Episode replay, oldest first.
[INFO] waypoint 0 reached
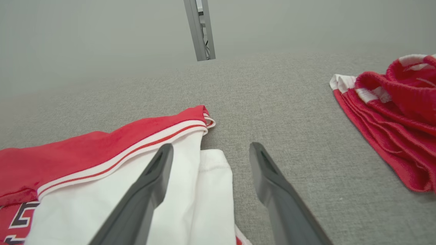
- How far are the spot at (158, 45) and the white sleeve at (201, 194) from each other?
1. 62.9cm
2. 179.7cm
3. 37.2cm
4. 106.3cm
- 1. 62.9cm
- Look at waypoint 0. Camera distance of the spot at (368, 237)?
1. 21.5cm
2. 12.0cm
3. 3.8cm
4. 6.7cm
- 2. 12.0cm
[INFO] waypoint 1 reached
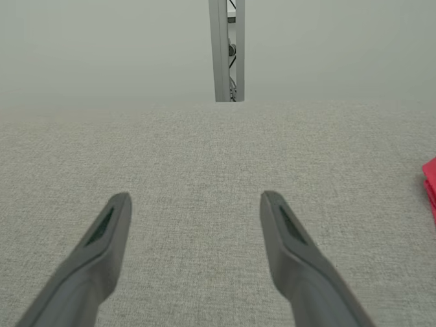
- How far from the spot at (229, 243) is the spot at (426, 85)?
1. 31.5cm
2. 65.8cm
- 2. 65.8cm
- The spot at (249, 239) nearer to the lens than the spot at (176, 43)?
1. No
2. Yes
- 2. Yes
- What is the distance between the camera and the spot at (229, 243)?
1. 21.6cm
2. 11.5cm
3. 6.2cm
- 1. 21.6cm
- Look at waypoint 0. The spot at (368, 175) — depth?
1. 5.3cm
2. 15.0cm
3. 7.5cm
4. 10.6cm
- 2. 15.0cm
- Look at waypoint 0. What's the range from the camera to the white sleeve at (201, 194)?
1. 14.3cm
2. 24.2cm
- 1. 14.3cm
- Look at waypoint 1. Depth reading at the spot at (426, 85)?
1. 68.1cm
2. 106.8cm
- 1. 68.1cm
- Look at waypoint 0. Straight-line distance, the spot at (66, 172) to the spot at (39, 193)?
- 2.6cm
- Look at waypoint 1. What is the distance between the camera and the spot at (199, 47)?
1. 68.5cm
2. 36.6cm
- 1. 68.5cm
